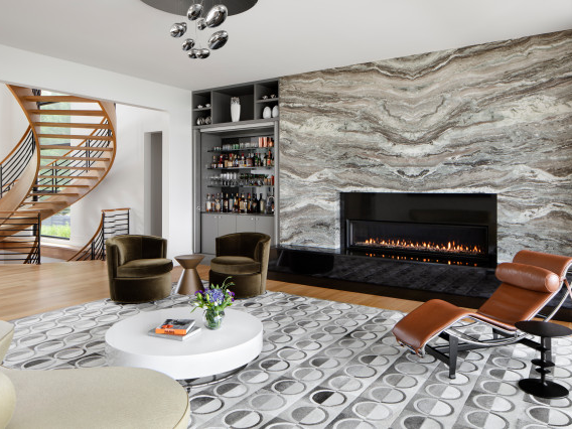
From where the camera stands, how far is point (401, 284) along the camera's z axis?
218 inches

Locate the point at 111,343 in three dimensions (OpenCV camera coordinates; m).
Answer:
(-1.14, 0.85, 2.94)

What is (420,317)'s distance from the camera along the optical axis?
3385 millimetres

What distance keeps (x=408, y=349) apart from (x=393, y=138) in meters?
3.14

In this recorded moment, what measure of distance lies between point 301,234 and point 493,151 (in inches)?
111

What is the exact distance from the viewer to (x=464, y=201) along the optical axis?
5.47 meters

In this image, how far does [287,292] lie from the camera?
5773 millimetres

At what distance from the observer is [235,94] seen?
25.8 ft

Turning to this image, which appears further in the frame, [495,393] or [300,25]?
[300,25]

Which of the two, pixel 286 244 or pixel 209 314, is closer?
pixel 209 314

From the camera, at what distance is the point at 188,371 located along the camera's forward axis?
2745 millimetres

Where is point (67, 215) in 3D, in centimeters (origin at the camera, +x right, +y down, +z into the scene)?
(-527, 1, 1087)

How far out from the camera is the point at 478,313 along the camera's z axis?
359 centimetres

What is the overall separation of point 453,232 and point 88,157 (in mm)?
7306

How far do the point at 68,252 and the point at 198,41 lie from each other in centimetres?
671

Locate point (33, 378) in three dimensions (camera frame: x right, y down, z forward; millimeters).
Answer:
(-1147, 744, 2044)

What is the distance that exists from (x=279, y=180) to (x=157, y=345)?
4.27 metres

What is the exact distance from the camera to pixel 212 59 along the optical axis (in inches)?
231

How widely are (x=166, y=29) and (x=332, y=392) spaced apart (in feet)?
12.9

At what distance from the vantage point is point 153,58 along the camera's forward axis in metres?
5.80

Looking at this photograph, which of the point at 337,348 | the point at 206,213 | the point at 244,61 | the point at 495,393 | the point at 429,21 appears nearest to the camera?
the point at 495,393

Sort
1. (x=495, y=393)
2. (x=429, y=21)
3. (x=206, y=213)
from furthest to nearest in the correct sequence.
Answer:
1. (x=206, y=213)
2. (x=429, y=21)
3. (x=495, y=393)

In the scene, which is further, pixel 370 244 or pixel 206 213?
pixel 206 213
